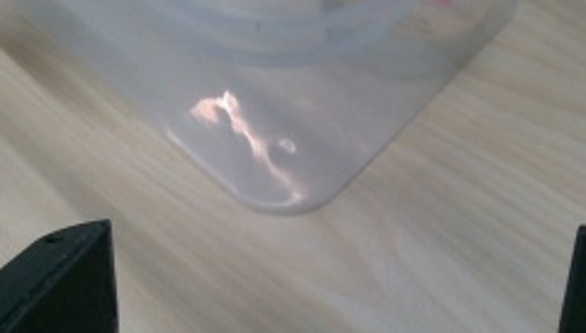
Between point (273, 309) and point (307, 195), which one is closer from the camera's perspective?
point (273, 309)

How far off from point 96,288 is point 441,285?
137 millimetres

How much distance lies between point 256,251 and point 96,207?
0.07 metres

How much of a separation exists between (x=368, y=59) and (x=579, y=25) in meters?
0.10

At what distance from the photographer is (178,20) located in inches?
9.93

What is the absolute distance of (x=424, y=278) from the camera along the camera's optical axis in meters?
0.19

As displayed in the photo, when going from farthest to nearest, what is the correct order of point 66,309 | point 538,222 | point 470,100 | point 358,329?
point 470,100, point 538,222, point 358,329, point 66,309

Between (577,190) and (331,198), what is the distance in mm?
97

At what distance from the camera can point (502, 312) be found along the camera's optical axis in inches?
7.25

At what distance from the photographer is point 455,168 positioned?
0.21 metres

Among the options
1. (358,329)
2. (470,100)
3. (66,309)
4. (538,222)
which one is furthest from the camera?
(470,100)

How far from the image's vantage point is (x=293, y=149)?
0.713 feet

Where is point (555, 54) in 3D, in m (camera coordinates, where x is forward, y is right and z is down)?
(0.244, 0.119, -0.050)

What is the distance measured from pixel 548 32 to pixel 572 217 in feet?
0.31

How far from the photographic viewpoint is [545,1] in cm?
26.1

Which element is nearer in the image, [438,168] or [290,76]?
[438,168]

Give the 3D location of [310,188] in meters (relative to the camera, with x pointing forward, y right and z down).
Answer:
(0.208, 0.007, 0.009)

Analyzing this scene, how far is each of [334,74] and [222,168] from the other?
6.7 cm

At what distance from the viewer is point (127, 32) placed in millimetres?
248

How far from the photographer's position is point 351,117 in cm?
22.5

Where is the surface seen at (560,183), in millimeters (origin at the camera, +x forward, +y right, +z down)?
(211, 106, 7)

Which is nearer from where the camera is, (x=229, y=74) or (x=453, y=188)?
(x=453, y=188)

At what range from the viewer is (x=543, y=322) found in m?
0.18
